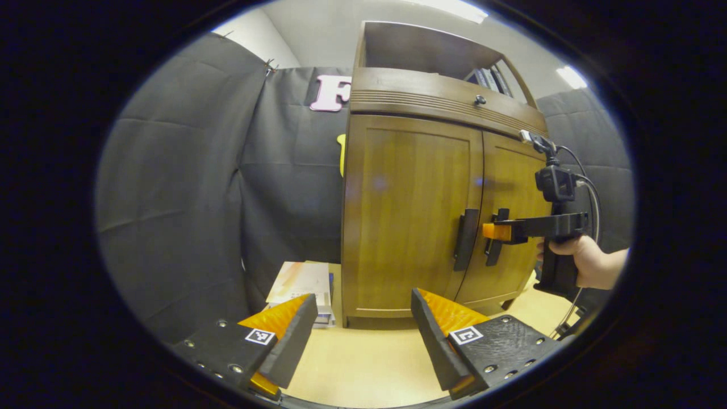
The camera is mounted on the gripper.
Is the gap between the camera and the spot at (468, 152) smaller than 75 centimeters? yes
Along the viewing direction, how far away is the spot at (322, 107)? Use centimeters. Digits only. 88.2
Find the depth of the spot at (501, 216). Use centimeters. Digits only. 32.4
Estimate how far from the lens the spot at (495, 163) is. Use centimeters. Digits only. 32.2
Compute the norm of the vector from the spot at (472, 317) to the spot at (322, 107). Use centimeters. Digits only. 113.3
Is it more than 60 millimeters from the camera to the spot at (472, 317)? yes
